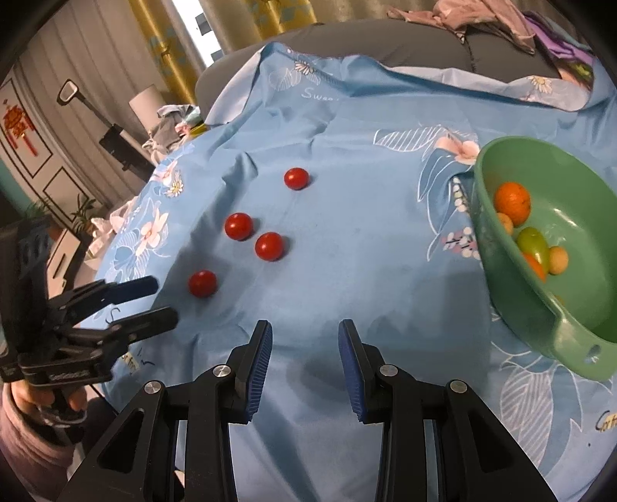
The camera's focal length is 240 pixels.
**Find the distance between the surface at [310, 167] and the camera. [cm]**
29.8cm

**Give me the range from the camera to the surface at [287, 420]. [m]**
0.136m

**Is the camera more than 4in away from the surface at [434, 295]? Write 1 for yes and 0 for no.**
1

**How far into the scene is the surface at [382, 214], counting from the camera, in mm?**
224mm

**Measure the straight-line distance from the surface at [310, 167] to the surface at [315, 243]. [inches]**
5.2in

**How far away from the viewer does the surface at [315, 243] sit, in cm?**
22.6cm

